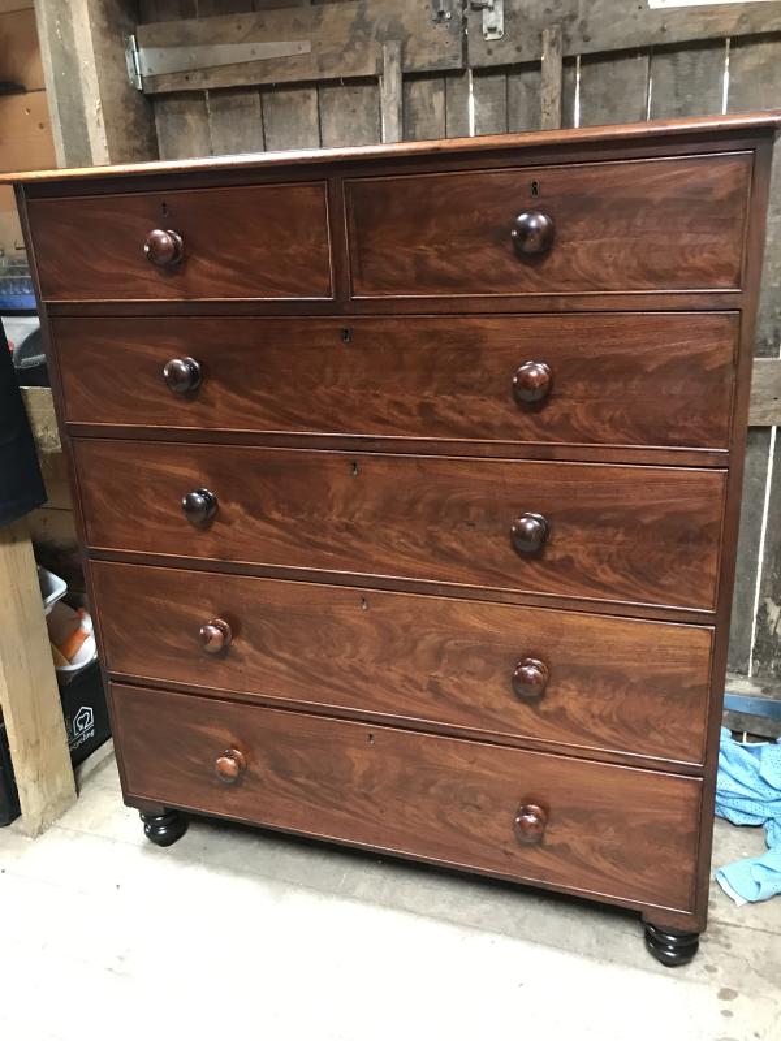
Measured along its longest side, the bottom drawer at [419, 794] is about 101 cm.
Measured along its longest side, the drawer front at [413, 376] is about 104 cm.
